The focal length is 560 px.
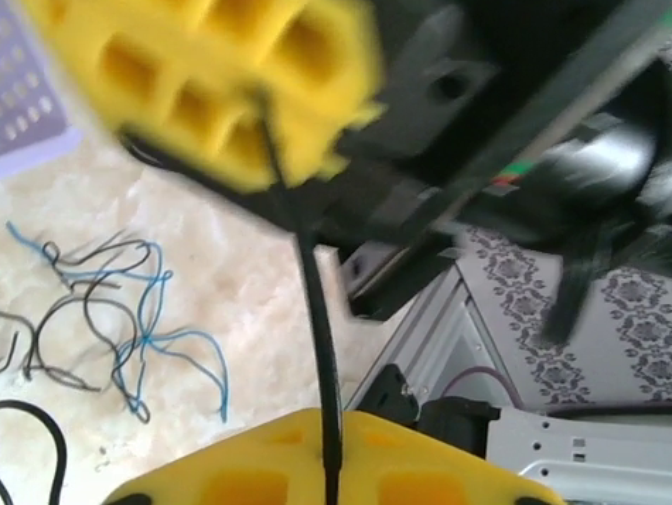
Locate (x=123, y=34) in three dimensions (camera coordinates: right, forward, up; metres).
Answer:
(-0.032, 0.082, 0.033)

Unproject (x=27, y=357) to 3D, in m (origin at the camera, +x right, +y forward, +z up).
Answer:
(-0.187, 0.335, -0.063)

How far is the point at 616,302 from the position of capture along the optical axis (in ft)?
2.27

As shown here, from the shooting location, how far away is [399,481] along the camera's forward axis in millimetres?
73

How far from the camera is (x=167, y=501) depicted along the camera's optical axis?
0.211ft

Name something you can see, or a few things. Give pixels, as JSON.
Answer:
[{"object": "thin black cable", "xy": [317, 302]}]

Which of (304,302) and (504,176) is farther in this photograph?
(304,302)

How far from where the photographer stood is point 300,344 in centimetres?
51.6

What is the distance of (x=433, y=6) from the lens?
0.07 metres

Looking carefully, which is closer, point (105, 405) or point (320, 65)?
point (320, 65)

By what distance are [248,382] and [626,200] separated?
383mm

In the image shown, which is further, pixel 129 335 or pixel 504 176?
pixel 129 335

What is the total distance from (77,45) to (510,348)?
0.79m

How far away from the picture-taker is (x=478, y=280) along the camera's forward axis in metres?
0.77

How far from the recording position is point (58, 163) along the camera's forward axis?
0.37 m

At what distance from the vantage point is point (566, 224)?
12.7 cm

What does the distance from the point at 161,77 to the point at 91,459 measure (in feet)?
1.10
